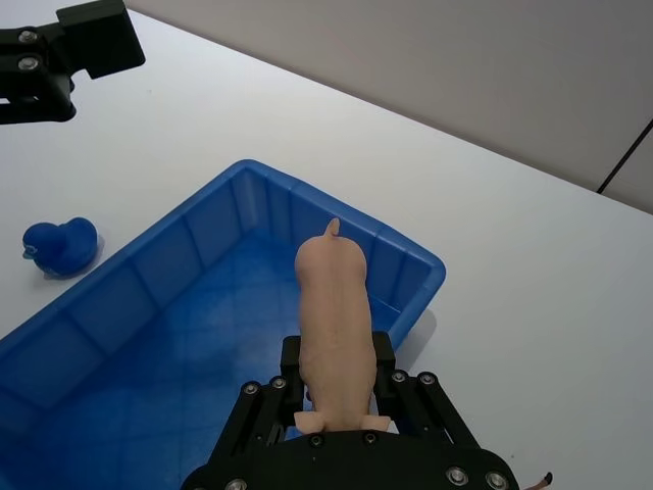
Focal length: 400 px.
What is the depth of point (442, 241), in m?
0.367
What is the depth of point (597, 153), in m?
0.399
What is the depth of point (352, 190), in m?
0.405
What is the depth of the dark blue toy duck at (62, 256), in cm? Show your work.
True size ≈ 4.5 cm
Edge pixels: (58, 225), (65, 278)
Size in pixels = √((65 - 58)² + (278 - 225)²) = 53 px
Distance = focal length · true size / size in pixels = 400 · 4.5 / 53 = 34.0 cm
